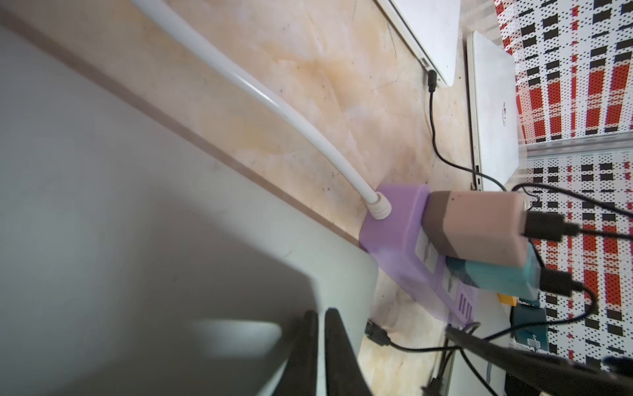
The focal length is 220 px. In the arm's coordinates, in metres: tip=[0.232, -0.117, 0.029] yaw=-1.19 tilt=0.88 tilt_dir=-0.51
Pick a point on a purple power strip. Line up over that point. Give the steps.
Purple power strip: pixel (394, 240)
Going straight down, the gripper lands at: (292, 306)
Error right in the picture ≈ 0.054 m
Error up in the picture ≈ 0.027 m
Picture right, in the arm's axes = (cos(yaw), sin(yaw)) = (cos(-1.19), sin(-1.19)) = (0.372, -0.928)
Picture up, in the arm's axes = (-sin(yaw), cos(yaw)) = (0.928, 0.372)
Move = error right * picture right + error up * picture up = 0.054 * (0.372, -0.928) + 0.027 * (0.928, 0.372) = (0.045, -0.040) m
New position = tip + move = (0.232, -0.117) + (0.045, -0.040) = (0.277, -0.157) m
Length of the move = sqrt(0.045^2 + (-0.040)^2) = 0.060 m
Lined up before moving (within 0.02 m)? 0.060 >= 0.02, so no
